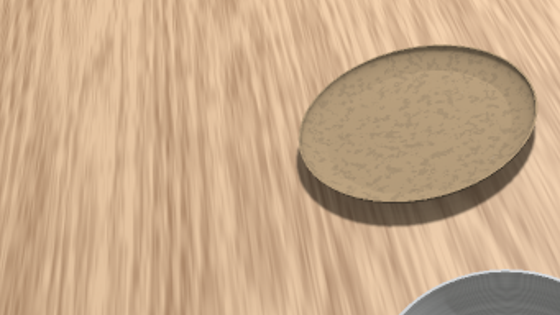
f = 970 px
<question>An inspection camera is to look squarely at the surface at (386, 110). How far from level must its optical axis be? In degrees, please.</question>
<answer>90 degrees</answer>
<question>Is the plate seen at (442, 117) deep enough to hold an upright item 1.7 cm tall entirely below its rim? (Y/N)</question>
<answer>N</answer>
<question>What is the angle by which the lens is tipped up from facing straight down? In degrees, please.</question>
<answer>51 degrees</answer>
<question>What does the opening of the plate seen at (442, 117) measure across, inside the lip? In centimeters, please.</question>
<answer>13.6 cm</answer>
